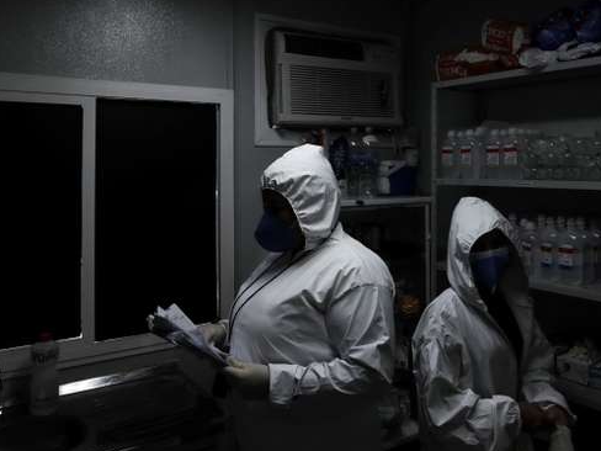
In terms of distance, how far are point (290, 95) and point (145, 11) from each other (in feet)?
2.20

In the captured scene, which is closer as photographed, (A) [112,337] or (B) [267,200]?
(B) [267,200]

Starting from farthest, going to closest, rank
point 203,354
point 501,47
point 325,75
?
point 325,75 > point 501,47 > point 203,354

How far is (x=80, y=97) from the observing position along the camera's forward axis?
222 centimetres

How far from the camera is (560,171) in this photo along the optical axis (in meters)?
2.11

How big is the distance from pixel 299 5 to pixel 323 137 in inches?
24.8

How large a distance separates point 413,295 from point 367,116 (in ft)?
3.04

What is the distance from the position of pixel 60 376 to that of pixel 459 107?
2046 mm

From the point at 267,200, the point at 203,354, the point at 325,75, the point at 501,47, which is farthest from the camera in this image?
the point at 325,75

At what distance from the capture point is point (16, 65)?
211cm

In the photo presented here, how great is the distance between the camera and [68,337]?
2.28 m

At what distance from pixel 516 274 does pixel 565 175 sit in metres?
0.51

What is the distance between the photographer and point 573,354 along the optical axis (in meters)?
2.06

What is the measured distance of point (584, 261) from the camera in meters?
2.01

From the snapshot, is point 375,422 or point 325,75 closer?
point 375,422

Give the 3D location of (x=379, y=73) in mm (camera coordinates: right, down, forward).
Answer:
(411, -773, 2829)

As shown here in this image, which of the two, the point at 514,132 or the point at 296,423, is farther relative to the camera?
the point at 514,132

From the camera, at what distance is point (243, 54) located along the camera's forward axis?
2.53 meters

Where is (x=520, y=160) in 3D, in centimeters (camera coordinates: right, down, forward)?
(91, -27, 223)

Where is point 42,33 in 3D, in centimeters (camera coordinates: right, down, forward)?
(-92, -69, 214)

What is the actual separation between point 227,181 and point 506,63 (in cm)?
128

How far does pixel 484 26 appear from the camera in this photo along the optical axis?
2295 mm

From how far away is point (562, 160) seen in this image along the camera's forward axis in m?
2.13
